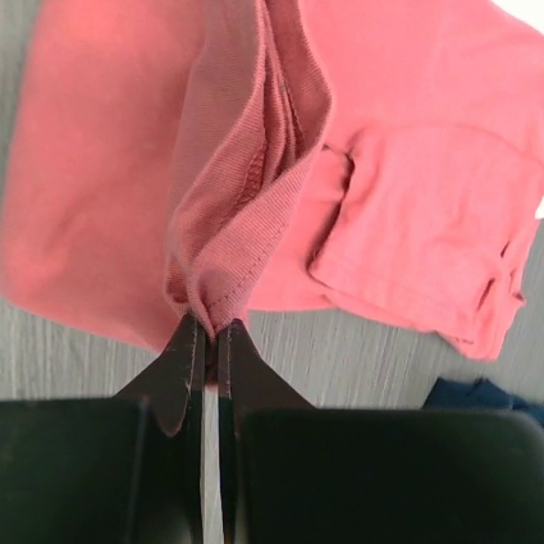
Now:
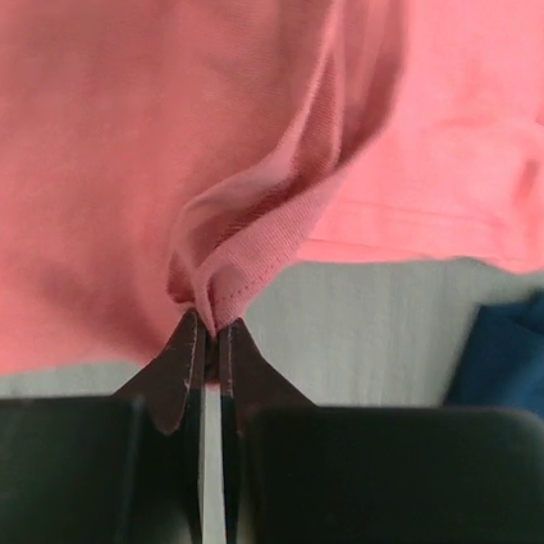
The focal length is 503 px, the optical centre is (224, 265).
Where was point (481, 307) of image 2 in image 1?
[439, 379]
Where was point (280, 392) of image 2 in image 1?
on the gripper
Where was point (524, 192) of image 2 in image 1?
[483, 299]
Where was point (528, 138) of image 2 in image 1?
[491, 262]
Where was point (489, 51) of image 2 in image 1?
[474, 201]
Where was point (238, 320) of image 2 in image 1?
on the gripper
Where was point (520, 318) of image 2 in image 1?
[467, 394]
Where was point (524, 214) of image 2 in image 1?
[481, 315]
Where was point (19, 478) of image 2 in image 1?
on the gripper
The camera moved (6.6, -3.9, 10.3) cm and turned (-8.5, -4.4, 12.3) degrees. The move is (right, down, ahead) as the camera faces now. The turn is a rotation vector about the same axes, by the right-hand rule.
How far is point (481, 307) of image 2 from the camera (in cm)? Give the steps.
In image 1: (439, 379)
Lens distortion: small
With the camera's turn undone = (439, 379) rotated by (8.5, 4.4, -12.3) degrees = (494, 253)
Disparity in y = 253 - 307 = -54 px
Pixels from centre = 253 - 265 = -12 px
Depth = (focal length * move down - pixels from centre * move ahead) / disparity = (503 * (-3.9) - (-12) * 10.3) / (-54) = (-1961.7 - (-123.6)) / (-54) = -1838.1 / (-54) = 34.0 cm
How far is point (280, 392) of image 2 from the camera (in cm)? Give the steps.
In image 1: it moves with the camera, so can't triangulate
Depth by eye ~ 8.8 cm
